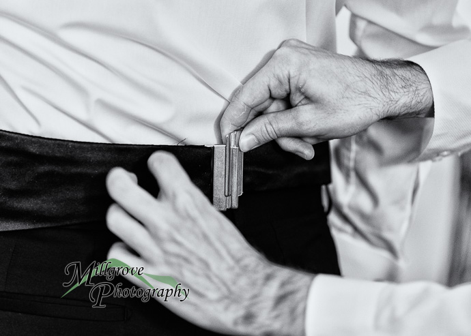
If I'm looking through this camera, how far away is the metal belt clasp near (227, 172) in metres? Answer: 0.598
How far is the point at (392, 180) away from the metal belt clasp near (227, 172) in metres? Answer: 0.235
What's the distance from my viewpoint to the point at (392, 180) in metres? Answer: 0.761
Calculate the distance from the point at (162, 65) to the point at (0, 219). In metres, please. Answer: 0.177
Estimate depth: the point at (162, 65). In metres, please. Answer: 0.603
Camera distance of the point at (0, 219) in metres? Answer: 0.567
